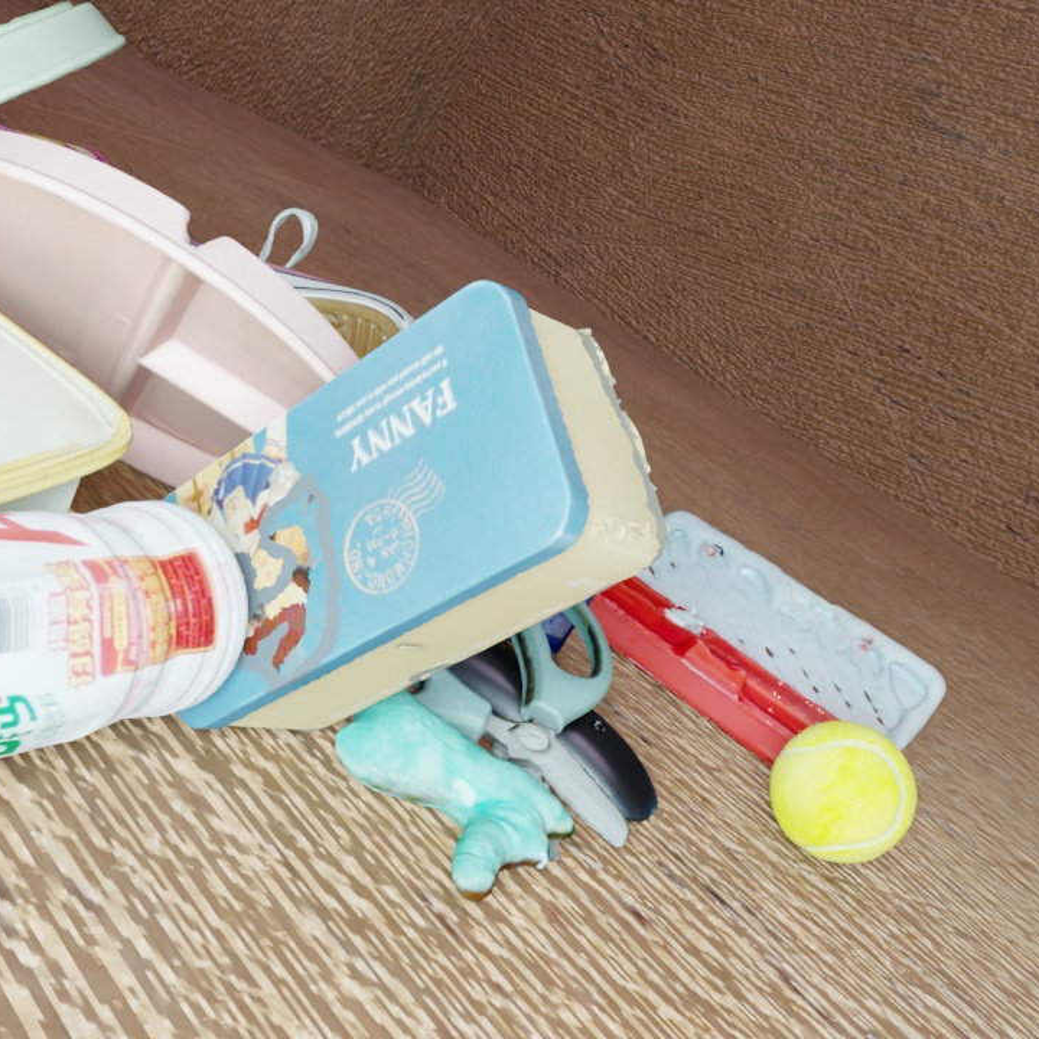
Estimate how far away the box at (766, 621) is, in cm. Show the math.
Edge pixels: (640, 574), (902, 749)
Real span ≈ 18.5 cm
Apparent span = √((902 - 640)² + (749 - 574)²) = 315 px
Focal length ≈ 1320 px
Distance from the camera = focal length · real span / apparent span = 1320 · 18.5 / 315 = 77.5 cm
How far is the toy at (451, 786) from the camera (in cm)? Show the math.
Edge pixels: (382, 700), (540, 867)
Real span ≈ 8.1 cm
Apparent span = √((540 - 382)² + (867 - 700)²) = 230 px
Distance from the camera = focal length · real span / apparent span = 1320 · 8.1 / 230 = 46.5 cm
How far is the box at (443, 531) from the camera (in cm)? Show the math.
Edge pixels: (181, 713), (651, 480)
Real span ≈ 16.6 cm
Apparent span = √((651 - 181)² + (713 - 480)²) = 525 px
Distance from the camera = focal length · real span / apparent span = 1320 · 16.6 / 525 = 41.7 cm
